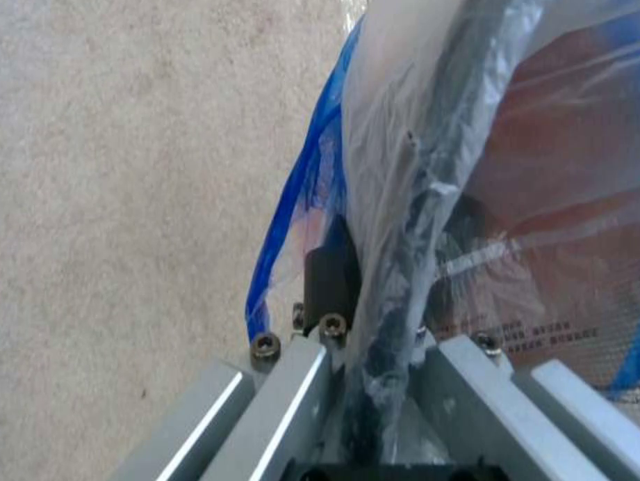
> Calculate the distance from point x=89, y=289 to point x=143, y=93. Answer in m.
It's about 0.194 m.
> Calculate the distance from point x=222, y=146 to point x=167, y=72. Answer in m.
It's about 0.095 m.
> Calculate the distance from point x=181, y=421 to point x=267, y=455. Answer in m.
It's about 0.021 m.
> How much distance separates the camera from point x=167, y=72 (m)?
0.428 m, roughly.
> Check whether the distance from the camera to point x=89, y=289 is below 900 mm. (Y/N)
Y
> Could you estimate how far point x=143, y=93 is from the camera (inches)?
Estimated at 16.5 in.
